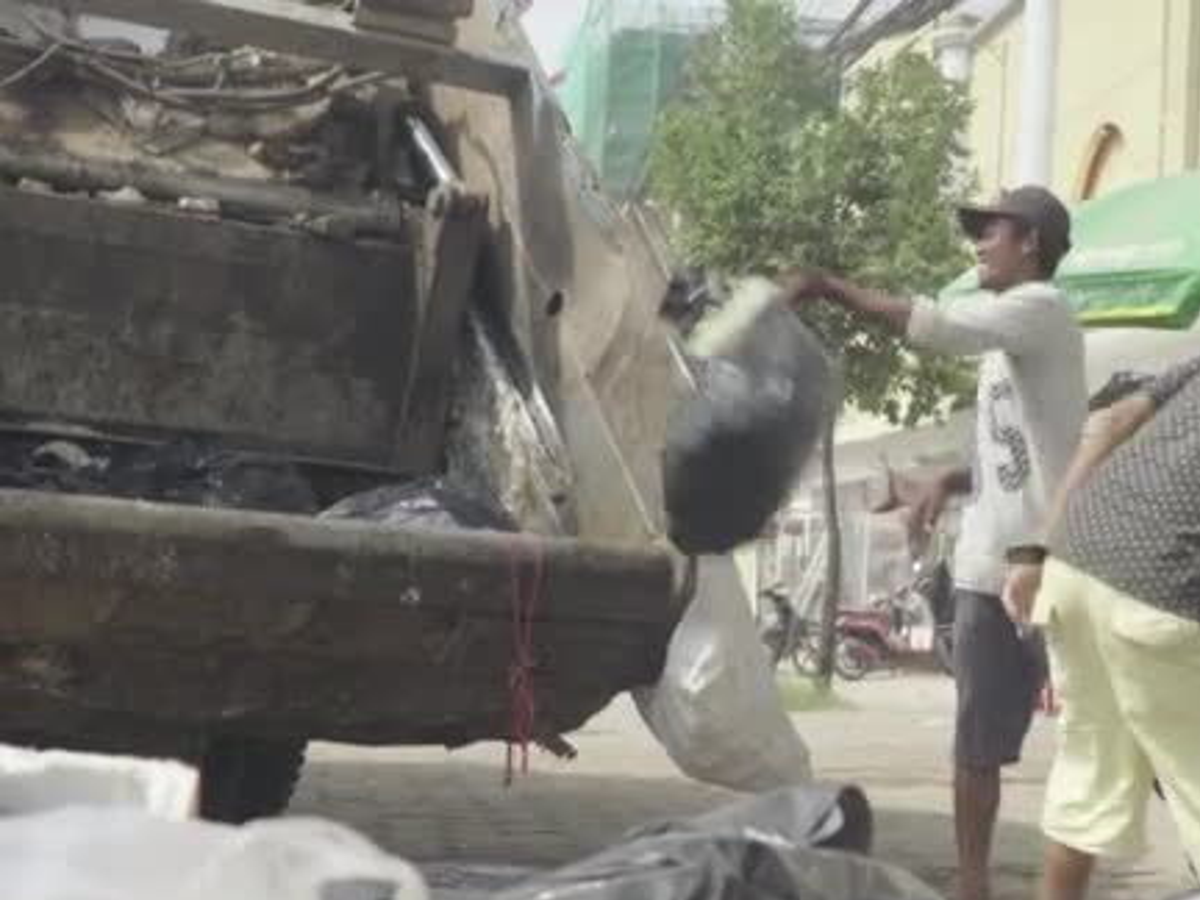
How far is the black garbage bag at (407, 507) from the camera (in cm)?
463.7
